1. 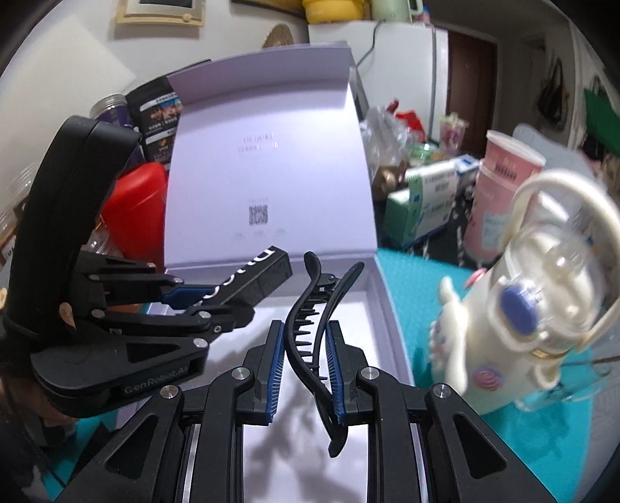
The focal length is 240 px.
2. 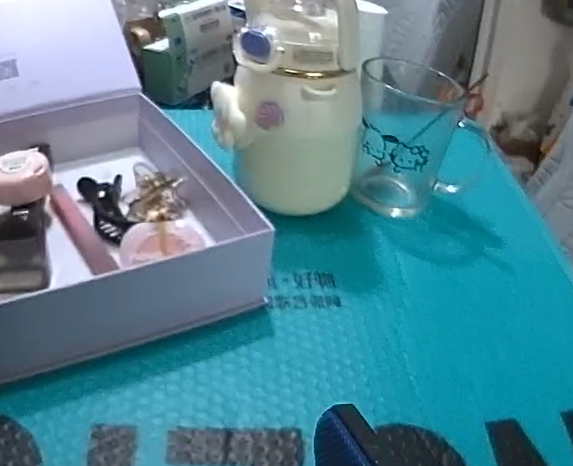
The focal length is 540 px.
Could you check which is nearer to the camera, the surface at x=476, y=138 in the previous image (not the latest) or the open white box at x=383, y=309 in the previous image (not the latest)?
The open white box at x=383, y=309 in the previous image (not the latest)

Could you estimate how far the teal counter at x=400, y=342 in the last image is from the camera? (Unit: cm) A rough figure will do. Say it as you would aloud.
Thirty-four centimetres

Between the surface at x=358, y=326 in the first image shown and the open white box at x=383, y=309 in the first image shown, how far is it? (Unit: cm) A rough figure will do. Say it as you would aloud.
Four centimetres

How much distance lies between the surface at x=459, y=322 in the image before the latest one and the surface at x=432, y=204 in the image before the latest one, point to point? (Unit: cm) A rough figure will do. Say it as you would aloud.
Twenty-one centimetres

